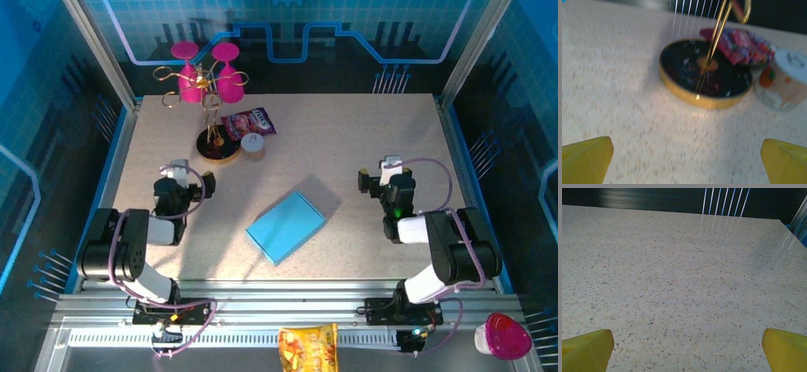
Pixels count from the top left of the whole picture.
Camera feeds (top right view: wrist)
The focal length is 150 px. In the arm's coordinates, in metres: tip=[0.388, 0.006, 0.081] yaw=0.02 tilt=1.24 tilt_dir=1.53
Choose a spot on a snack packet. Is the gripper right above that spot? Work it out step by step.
Snack packet: at (742, 46)
Where the gripper would land: (673, 177)
Offset right in the image ≈ 0.109 m
Offset up in the image ≈ 0.212 m
Image right, in the arm's axes = (cos(yaw), sin(yaw)) = (cos(0.02), sin(0.02)) = (1.000, 0.020)
Image up, in the arm's axes = (-sin(yaw), cos(yaw)) = (-0.020, 1.000)
Move = offset right · image right + offset up · image up = 0.109 · (1.000, 0.020) + 0.212 · (-0.020, 1.000) = (0.105, 0.214) m
Goal = tip + move = (0.388, 0.006) + (0.105, 0.214) = (0.493, 0.220) m
Distance to move = √(0.105² + 0.214²) = 0.238 m
Lined up (within 0.02 m)? 0.238 ≥ 0.02, so no
